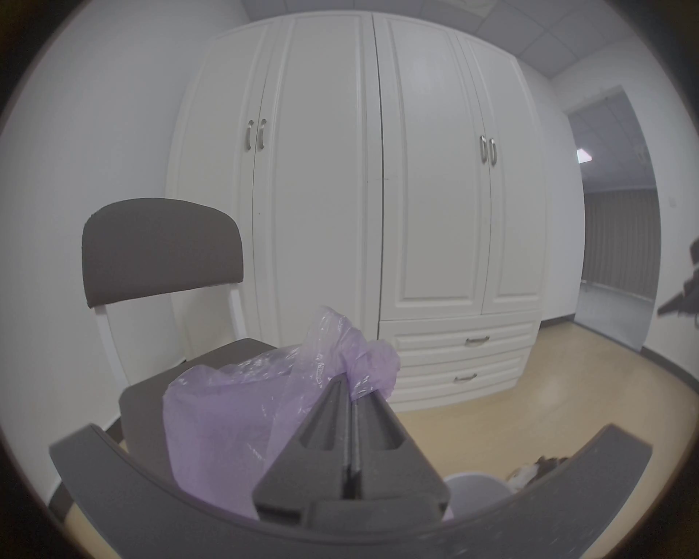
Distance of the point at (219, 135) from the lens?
The camera is 46.4 cm from the point at (219, 135).
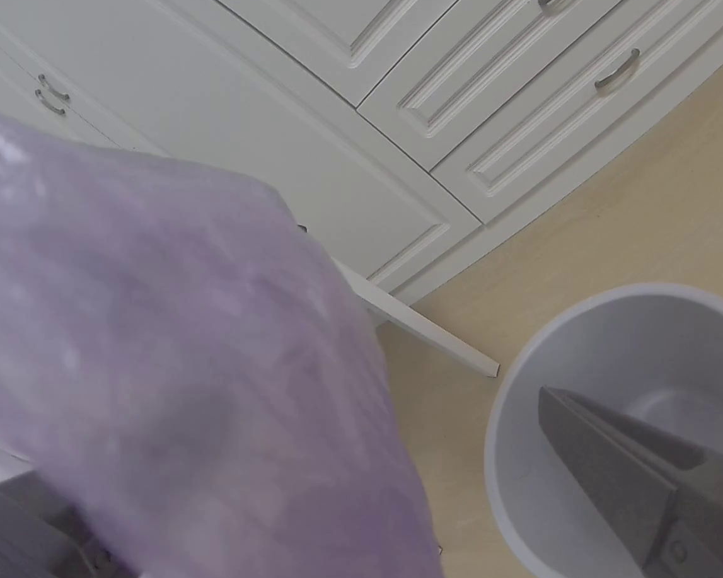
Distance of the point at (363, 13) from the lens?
The camera is 39.8 cm from the point at (363, 13).
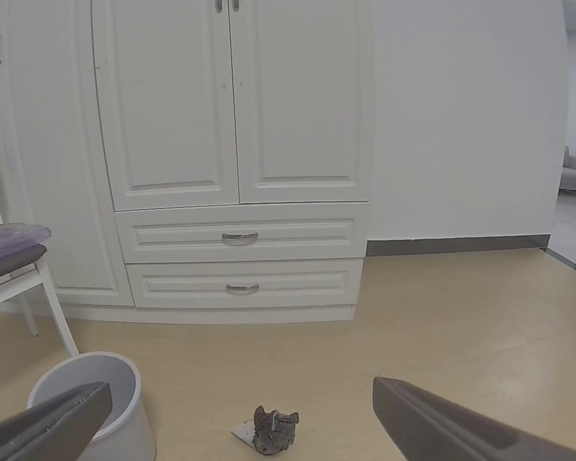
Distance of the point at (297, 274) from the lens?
The camera is 93.0 cm from the point at (297, 274).
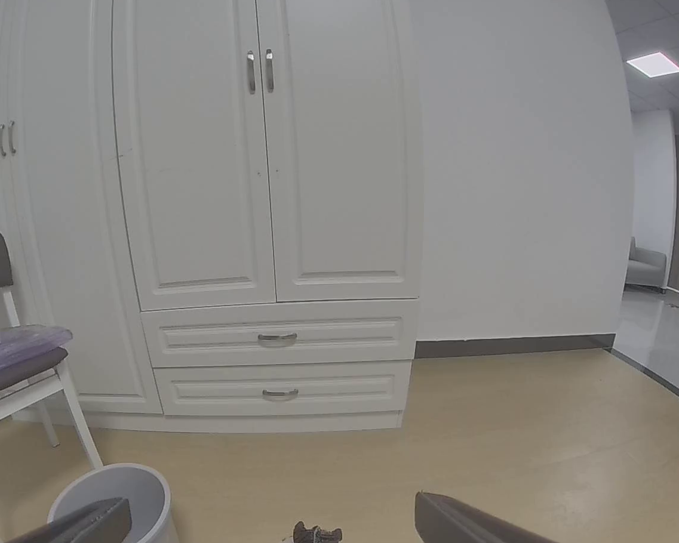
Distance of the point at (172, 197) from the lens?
The camera is 74.0 cm from the point at (172, 197).
